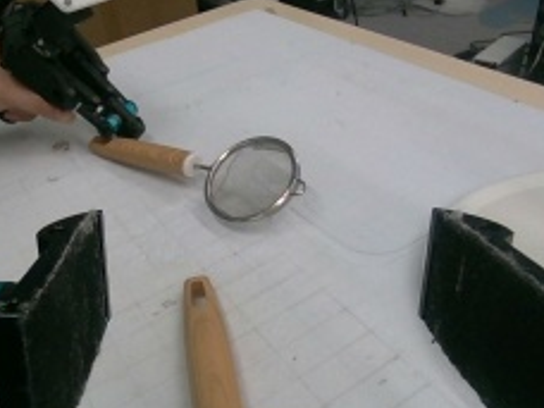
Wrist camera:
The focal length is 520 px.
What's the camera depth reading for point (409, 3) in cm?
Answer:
261.5 centimetres
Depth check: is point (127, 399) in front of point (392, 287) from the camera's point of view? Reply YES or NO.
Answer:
YES
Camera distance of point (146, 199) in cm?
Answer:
39.0 centimetres
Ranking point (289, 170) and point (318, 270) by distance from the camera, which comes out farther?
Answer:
point (289, 170)
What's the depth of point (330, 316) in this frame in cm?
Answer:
28.8 centimetres
